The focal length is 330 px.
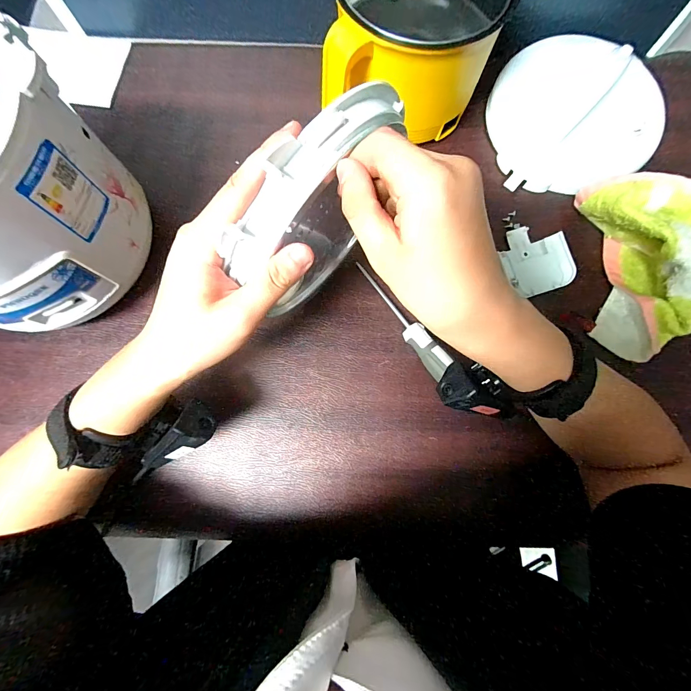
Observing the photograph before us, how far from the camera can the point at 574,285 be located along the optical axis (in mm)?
360

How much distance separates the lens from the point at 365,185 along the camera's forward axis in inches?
6.52

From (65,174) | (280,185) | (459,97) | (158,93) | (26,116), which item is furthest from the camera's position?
(158,93)

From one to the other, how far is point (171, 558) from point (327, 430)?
0.933 feet

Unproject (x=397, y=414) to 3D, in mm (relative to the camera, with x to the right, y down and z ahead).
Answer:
(54, 73, 344)

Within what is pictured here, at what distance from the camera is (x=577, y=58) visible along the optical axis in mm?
379

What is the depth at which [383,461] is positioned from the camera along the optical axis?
334 millimetres

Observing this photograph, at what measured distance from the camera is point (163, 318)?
0.627 ft

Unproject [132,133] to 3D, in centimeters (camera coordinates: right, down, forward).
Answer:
(-26.0, -25.8, 39.7)

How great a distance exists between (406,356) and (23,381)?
16.04 inches

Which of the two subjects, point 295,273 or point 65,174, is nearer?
point 295,273

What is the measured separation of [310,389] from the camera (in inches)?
13.75

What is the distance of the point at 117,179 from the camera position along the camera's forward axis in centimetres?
30.2

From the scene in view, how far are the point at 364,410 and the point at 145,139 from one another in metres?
0.422

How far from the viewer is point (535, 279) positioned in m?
0.364

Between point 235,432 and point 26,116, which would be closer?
point 26,116

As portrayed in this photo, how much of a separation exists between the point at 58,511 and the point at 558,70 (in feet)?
2.164

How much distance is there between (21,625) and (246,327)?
9.53 inches

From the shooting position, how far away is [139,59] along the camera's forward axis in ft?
1.446

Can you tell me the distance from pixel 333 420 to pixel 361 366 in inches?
2.53

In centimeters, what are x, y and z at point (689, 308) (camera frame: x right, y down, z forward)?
(33.6, -3.5, 31.7)

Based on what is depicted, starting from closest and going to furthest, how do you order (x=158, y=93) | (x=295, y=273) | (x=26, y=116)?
(x=295, y=273) → (x=26, y=116) → (x=158, y=93)

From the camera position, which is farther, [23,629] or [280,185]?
[23,629]
